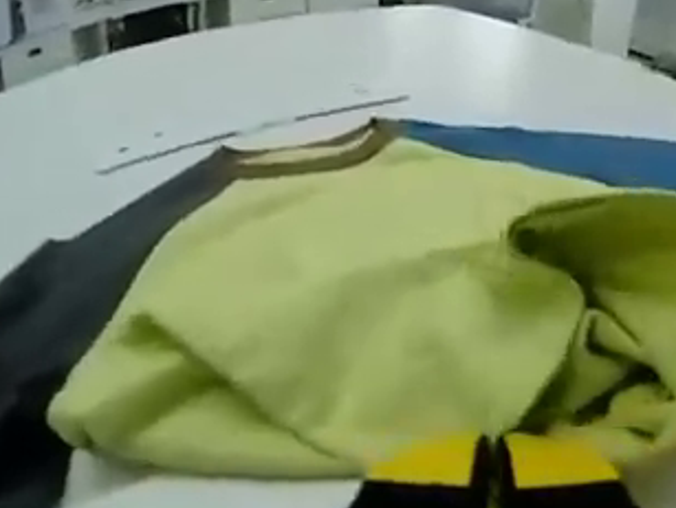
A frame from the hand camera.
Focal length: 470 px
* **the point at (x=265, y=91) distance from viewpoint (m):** 0.466
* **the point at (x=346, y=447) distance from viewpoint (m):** 0.144
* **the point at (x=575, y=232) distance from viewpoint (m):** 0.146
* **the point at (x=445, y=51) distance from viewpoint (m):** 0.586
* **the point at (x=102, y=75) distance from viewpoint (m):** 0.639
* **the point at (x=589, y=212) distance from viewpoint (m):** 0.139
